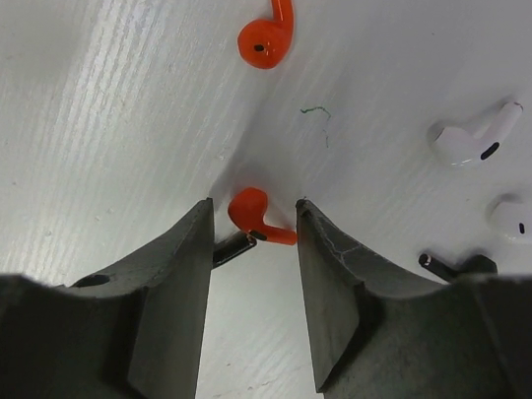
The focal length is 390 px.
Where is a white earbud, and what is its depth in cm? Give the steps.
Position in the image: (458, 148)
Edge pixels: (437, 155), (513, 125)
Apparent span = sqrt((513 - 437)^2 + (155 - 125)^2) = 82 px
Actual span: about 2.7 cm
Distance = focal length * actual span / apparent span = 390 * 2.7 / 82 = 12.8 cm
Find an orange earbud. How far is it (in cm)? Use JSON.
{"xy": [265, 39], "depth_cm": 11.7}
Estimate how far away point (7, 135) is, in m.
0.142
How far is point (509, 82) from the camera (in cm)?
13.3
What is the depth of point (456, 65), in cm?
13.0
